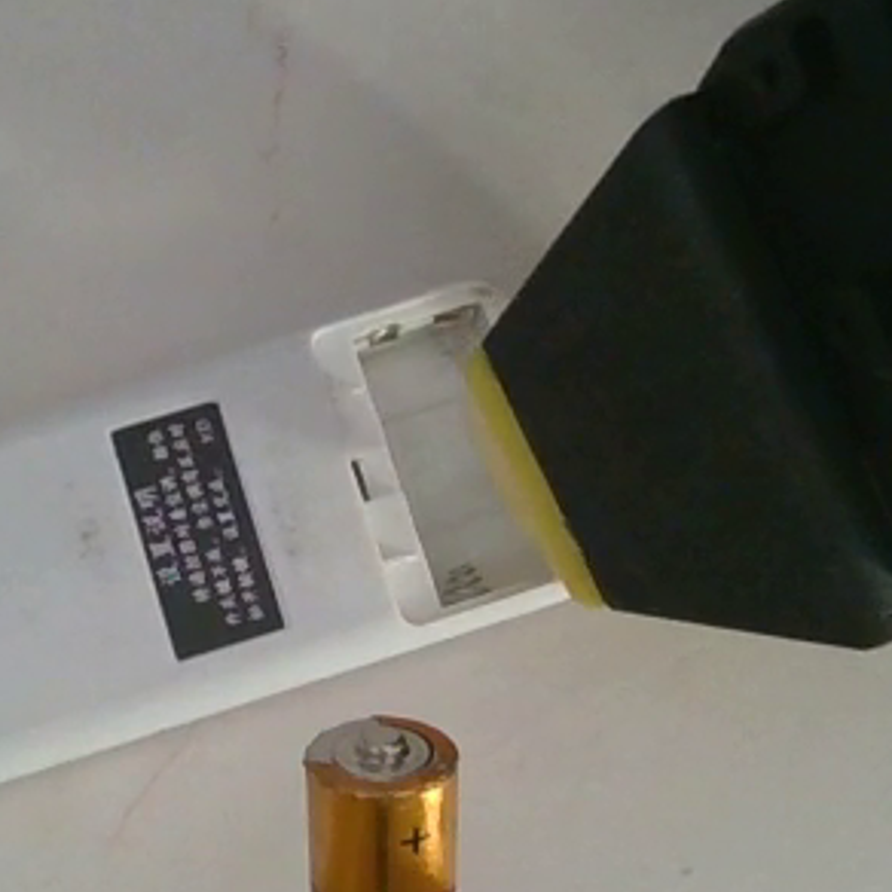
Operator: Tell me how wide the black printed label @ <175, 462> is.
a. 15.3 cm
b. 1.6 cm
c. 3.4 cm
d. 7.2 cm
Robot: b.
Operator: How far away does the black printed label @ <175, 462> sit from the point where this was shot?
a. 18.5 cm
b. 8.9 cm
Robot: a.
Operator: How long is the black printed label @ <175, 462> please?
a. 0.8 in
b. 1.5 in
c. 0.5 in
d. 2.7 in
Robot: b.
